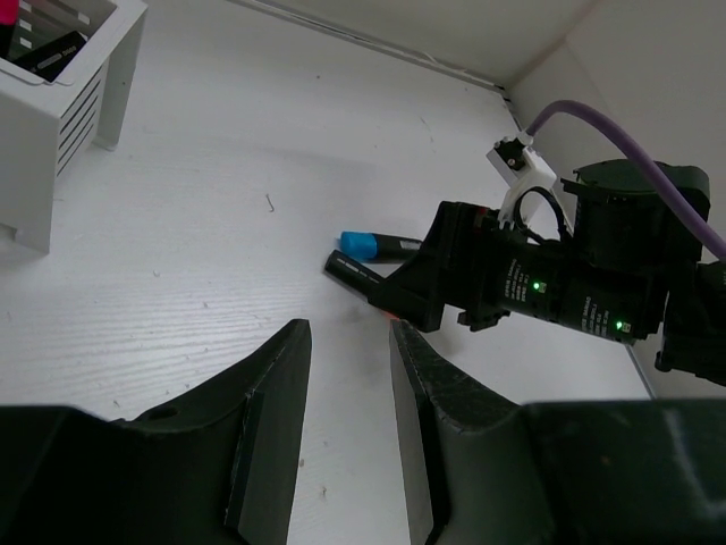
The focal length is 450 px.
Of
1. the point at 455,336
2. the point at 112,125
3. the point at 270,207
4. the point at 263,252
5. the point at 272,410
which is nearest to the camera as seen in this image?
the point at 272,410

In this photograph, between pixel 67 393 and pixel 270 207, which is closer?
pixel 67 393

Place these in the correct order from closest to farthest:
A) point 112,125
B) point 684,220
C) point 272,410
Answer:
1. point 272,410
2. point 684,220
3. point 112,125

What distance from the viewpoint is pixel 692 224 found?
0.239m

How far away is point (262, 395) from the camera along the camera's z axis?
8.5cm

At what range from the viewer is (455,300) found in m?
0.352

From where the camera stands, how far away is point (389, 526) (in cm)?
33.8

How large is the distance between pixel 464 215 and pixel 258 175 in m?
0.200

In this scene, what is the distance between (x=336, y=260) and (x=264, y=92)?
8.04 inches

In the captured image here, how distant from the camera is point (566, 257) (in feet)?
1.011

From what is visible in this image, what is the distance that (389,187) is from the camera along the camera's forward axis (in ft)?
1.684

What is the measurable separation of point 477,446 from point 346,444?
12.75 inches

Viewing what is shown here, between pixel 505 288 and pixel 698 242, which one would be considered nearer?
pixel 698 242

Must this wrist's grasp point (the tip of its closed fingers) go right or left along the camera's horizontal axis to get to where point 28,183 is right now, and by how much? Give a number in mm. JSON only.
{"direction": "left", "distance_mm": 172}

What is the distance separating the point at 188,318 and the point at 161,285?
0.101 feet

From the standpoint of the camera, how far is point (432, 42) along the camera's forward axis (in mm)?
715

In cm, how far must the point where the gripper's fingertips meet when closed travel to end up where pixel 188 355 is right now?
20.2

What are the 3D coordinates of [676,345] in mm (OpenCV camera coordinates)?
(188, 40, 266)

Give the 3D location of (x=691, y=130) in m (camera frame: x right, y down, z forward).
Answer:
(0.481, -0.220, 0.649)

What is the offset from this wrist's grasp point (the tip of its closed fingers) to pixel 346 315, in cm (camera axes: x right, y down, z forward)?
(-1.2, 1.6, 25.2)

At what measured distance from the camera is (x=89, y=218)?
310mm

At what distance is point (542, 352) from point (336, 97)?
40.1cm

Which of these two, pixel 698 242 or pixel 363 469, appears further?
pixel 363 469

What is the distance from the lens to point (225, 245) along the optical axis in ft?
1.189

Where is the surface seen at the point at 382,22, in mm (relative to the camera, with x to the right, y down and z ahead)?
(25, -377, 648)

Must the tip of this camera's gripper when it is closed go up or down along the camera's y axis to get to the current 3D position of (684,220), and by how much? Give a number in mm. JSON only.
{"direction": "up", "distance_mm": 48}

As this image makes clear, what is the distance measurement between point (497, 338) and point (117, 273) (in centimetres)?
38.8
